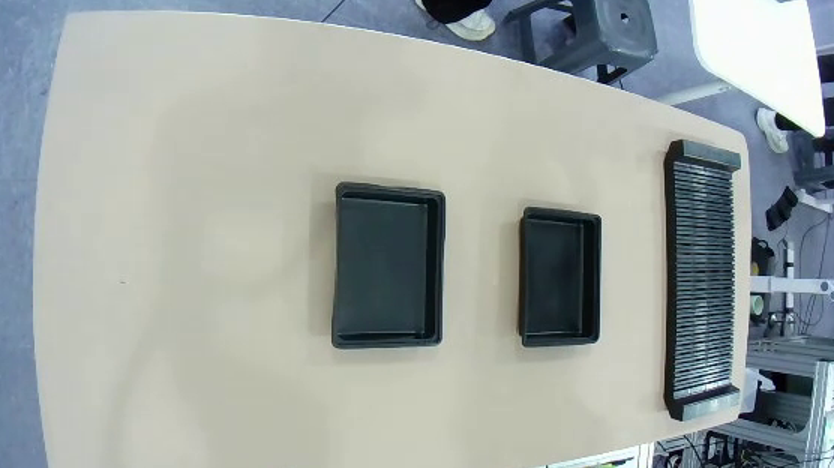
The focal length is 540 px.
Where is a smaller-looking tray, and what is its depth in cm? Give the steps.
Location: (558, 302)
Edge pixels: (558, 344), (561, 211)
Size in pixels = sqrt((561 - 558)^2 + (344 - 211)^2) = 133 px
True size ≈ 18.8 cm
Distance from the camera = focal length * true size / size in pixels = 540 * 18.8 / 133 = 76.3 cm
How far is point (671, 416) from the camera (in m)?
0.884
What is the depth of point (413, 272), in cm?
67.3
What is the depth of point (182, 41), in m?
0.523
